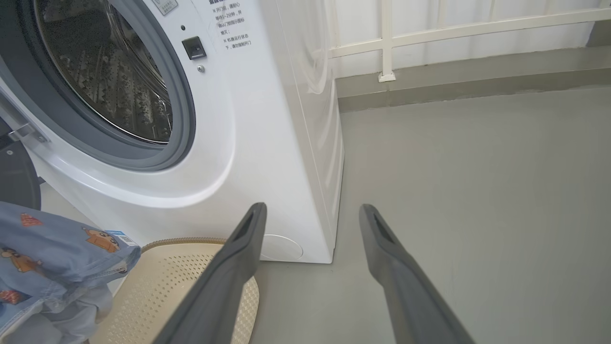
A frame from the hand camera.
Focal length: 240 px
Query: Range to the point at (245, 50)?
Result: 22.6 centimeters.
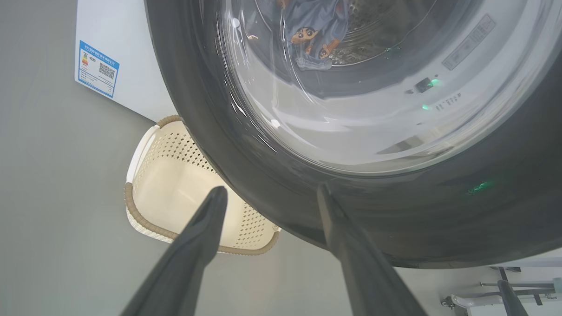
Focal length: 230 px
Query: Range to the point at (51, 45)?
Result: 39.9 centimeters.
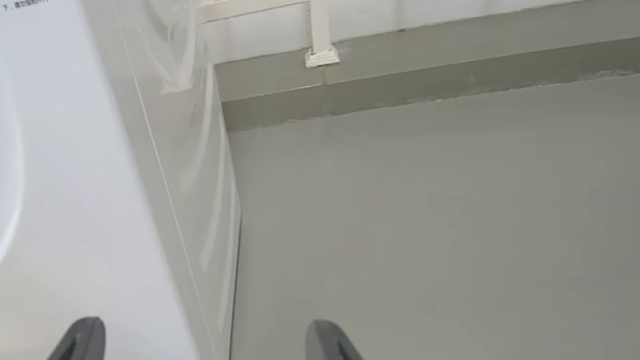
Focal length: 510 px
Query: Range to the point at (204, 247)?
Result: 48.7 centimeters.
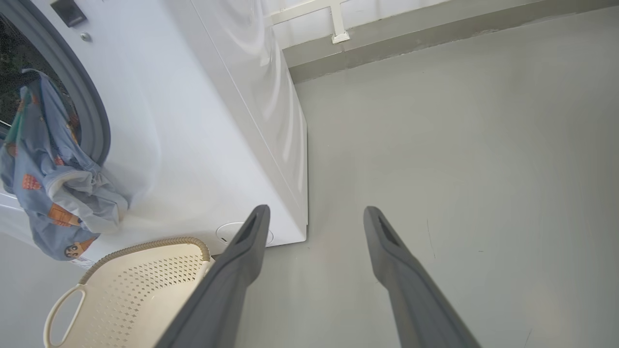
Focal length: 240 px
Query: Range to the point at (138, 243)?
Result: 42.6 centimeters.
